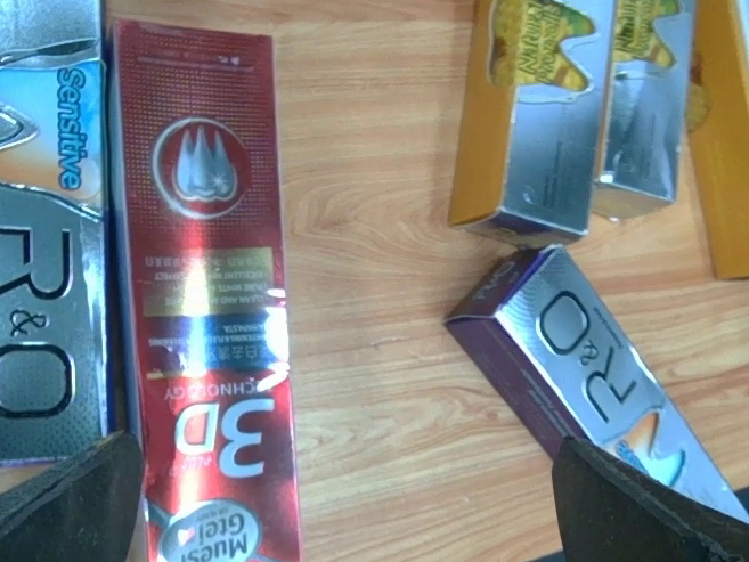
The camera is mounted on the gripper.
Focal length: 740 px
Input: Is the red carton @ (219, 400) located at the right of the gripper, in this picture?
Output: Nope.
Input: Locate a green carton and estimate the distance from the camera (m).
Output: Not in this picture.
